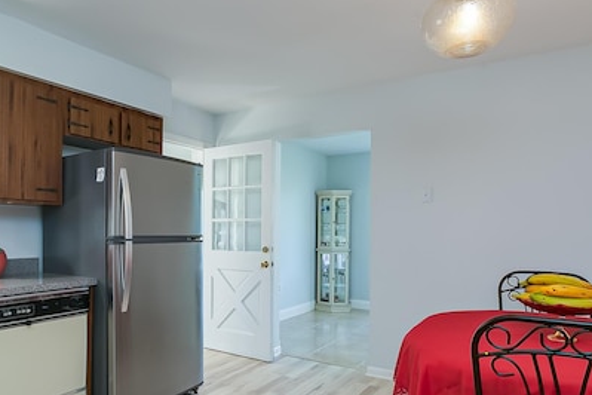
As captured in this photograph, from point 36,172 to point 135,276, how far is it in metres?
0.87

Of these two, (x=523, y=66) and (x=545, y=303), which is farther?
(x=523, y=66)

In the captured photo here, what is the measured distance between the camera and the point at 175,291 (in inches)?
111

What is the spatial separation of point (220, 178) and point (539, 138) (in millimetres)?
2617

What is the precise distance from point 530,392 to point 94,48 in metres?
3.01

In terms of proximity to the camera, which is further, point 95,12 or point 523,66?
point 523,66

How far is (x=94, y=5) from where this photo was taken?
2374 mm

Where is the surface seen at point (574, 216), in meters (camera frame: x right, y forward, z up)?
(1.78, 3.17, -0.14)

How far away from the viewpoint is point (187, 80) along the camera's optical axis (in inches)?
141

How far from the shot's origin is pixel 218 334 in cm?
415

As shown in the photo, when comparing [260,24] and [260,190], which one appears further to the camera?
[260,190]

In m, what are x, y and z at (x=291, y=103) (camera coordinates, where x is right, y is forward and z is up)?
(-0.07, 4.20, 0.85)

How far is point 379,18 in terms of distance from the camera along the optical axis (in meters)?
2.69

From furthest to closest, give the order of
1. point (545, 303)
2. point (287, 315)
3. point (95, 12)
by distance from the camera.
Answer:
1. point (287, 315)
2. point (95, 12)
3. point (545, 303)

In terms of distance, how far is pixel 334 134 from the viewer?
405 centimetres

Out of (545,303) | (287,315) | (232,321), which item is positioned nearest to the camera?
(545,303)

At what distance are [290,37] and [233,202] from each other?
1.83m

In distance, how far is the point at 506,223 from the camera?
10.9 feet

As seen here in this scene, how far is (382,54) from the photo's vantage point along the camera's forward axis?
3223mm

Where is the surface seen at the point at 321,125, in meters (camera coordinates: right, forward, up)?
(0.19, 4.05, 0.62)

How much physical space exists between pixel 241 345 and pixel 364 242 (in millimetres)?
3209

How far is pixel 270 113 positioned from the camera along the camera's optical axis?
4.29 m

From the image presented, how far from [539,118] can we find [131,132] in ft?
9.33
